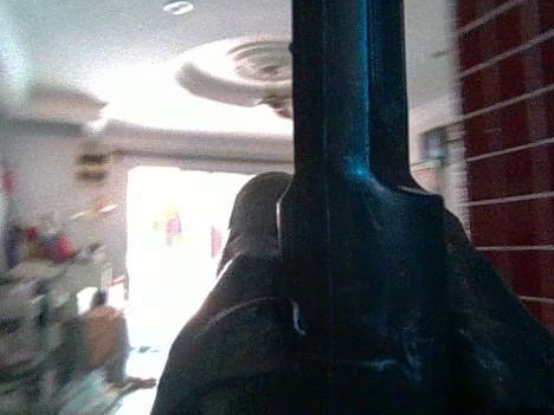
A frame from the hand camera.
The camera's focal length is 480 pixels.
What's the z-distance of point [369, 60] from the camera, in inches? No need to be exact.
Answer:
Roughly 2 in from the viewpoint.
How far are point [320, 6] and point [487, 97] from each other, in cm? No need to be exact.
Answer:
Approximately 49 cm.
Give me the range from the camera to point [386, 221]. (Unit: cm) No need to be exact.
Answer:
6 cm or so.
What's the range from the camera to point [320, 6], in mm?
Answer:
It's 60 mm away.
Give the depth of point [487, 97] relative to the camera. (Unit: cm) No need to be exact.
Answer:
The depth is 49 cm.
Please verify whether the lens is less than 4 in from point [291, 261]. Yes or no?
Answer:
yes
